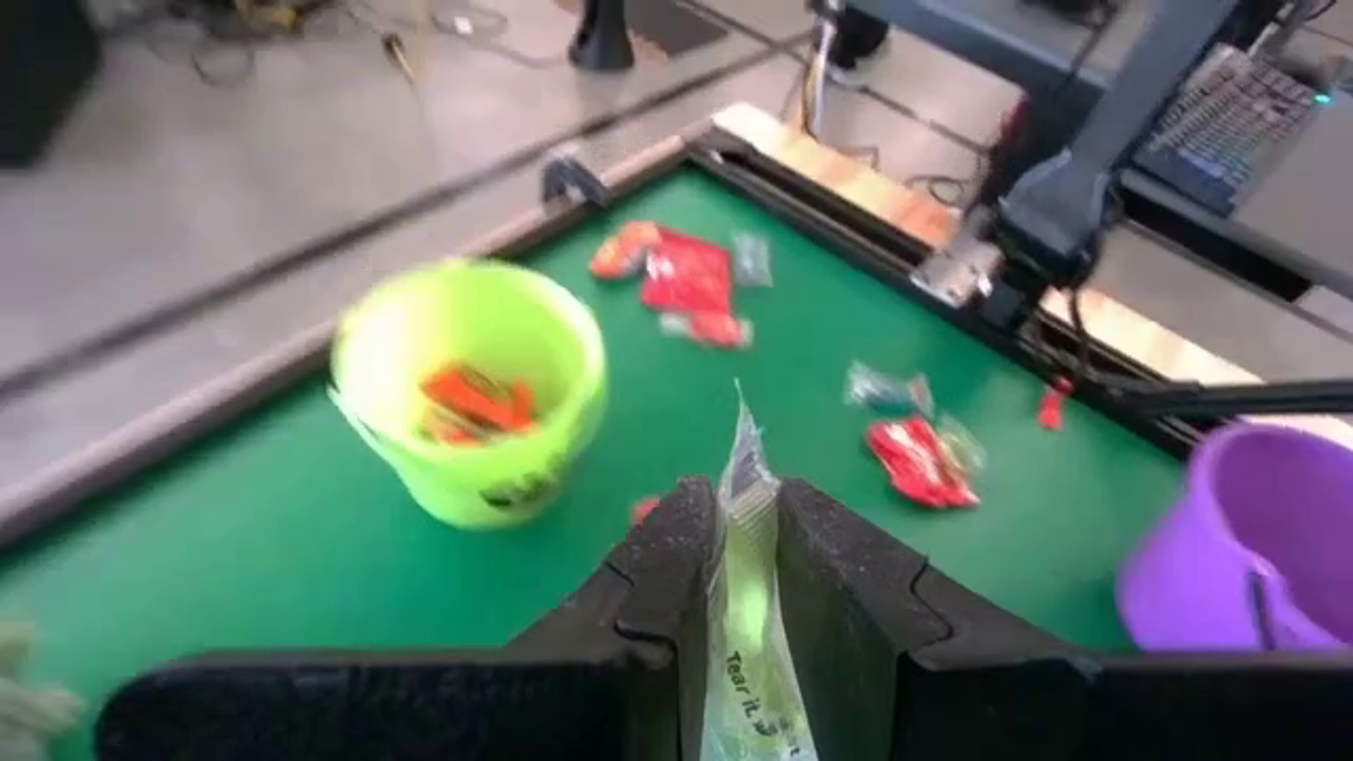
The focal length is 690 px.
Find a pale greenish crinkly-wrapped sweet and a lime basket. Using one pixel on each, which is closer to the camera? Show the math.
Pale greenish crinkly-wrapped sweet: pixel (753, 704), depth ≈ 11.3 cm
Lime basket: pixel (487, 316), depth ≈ 46.3 cm
Comparison: 11.3 < 46.3
Answer: pale greenish crinkly-wrapped sweet
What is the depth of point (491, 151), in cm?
220.6
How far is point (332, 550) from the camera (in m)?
0.43
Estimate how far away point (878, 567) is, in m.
0.07
